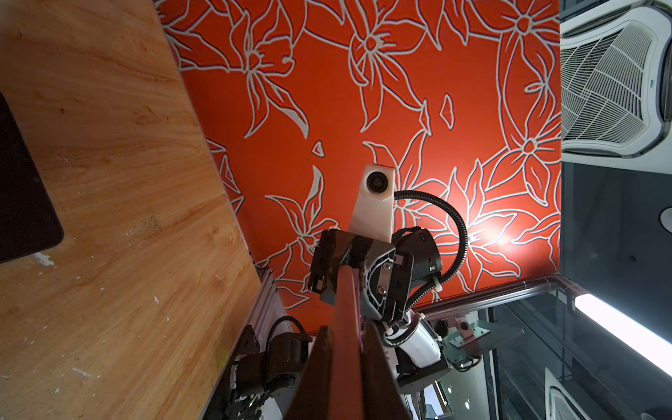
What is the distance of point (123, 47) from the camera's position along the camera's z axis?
0.39m

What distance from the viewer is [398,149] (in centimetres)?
66.7

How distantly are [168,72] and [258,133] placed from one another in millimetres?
218

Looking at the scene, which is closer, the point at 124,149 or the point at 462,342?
the point at 124,149

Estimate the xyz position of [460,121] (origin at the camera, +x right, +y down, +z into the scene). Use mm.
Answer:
(329, -207, 651)

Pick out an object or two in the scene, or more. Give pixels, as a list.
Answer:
- phone case (21, 199)

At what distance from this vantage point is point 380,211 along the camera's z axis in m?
0.24

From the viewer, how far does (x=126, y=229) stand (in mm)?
318

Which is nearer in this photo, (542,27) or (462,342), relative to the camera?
(542,27)

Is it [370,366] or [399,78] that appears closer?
[370,366]

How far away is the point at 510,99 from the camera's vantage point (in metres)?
0.64

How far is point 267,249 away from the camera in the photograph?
0.74m

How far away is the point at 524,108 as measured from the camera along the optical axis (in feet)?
2.12

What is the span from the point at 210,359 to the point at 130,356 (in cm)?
15.1

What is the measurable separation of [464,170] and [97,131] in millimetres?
779

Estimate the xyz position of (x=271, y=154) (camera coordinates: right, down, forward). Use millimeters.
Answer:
(-197, -125, 661)

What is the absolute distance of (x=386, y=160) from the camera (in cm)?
67.5

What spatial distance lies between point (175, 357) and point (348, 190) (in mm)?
502
